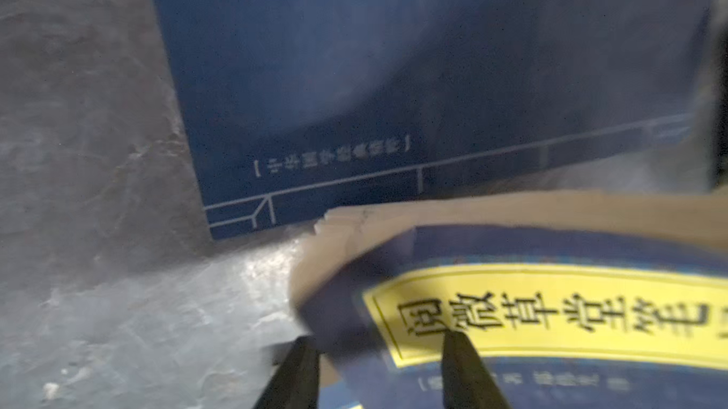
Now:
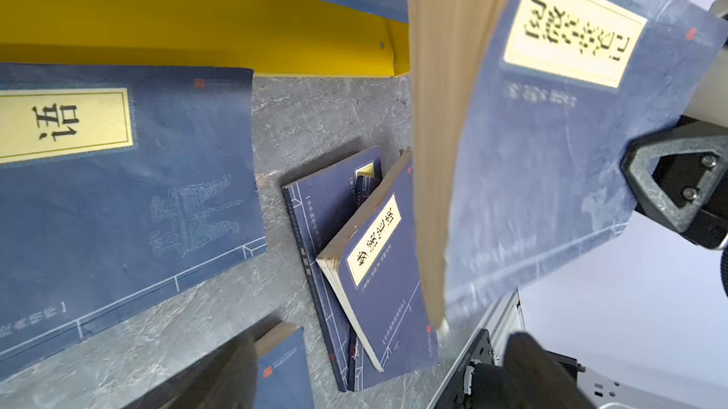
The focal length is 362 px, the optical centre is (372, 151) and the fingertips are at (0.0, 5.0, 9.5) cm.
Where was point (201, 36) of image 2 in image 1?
out of view
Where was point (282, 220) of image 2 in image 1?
[712, 91]
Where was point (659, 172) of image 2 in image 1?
out of view
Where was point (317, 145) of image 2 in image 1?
out of view
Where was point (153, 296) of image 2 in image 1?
[505, 165]
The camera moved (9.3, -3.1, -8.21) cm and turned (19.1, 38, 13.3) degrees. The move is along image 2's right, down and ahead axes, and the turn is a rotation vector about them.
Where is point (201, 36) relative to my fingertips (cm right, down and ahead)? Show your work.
In image 1: out of view, so can't triangulate
Depth by eye ≈ 26.1 cm
Right of the camera ≈ -12.3 cm
Down from the camera ≈ -7.8 cm
From the fingertips = (right, down, depth) - fingertips = (-12.3, -7.8, 26.1) - (0.0, 5.0, 9.5) = (-12.3, -12.8, 16.6) cm
Between the fingers? no
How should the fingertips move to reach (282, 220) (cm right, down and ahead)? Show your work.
In image 1: (712, 91)
Lens distortion: small
With the camera's turn undone = (712, 91) rotated by (-19.1, -38, -13.3) degrees = (400, 183)
Disparity in x = 400 - 282 = 118 px
Pixels from centre = 400 - 372 = 28 px
Depth = (focal length * move right - pixels from centre * move ahead) / disparity = (362 * 9.3 - 28 * (-8.21)) / 118 = (3366.6 - (-229.88)) / 118 = 3596.48 / 118 = 30.5 cm
Right of the camera ≈ -7.6 cm
Down from the camera ≈ 5.4 cm
From the fingertips = (right, down, depth) - fingertips = (-7.6, 5.4, 30.5) - (0.0, 5.0, 9.5) = (-7.6, 0.4, 21.0) cm
Between the fingers? no
